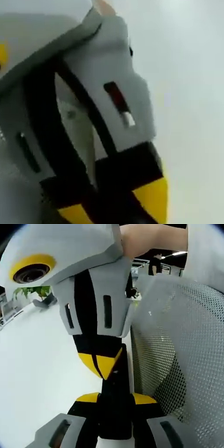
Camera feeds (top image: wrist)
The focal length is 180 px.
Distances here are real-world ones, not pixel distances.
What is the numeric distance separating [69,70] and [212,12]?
0.268 metres

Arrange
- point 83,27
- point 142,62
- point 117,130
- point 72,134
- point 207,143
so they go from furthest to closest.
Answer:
point 142,62
point 72,134
point 207,143
point 117,130
point 83,27

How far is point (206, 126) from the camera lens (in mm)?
142

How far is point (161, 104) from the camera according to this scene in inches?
6.70

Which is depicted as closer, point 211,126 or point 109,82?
point 109,82

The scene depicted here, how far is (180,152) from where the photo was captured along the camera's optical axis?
0.140 metres

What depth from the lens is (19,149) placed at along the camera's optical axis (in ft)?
0.300

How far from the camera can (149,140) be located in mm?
80

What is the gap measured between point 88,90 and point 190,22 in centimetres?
22.8

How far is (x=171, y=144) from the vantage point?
14.6cm

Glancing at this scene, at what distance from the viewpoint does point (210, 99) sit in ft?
0.507

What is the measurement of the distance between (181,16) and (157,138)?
0.209m

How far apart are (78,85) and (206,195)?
0.382 ft

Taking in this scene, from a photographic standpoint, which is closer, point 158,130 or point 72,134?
point 158,130

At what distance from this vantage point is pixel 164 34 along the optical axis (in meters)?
0.230

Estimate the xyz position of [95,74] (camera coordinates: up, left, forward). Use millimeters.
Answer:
(16, 7, 78)

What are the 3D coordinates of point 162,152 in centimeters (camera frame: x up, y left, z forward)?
(-3.3, -4.2, 14.5)

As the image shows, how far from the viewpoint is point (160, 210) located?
90mm

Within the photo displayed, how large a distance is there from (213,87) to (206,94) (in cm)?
1.2

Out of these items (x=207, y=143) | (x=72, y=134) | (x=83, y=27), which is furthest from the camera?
(x=72, y=134)

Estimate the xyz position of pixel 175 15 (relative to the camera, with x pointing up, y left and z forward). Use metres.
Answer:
(0.160, -0.084, 0.252)

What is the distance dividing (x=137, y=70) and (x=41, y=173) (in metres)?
0.154

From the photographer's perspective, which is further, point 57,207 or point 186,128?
point 186,128
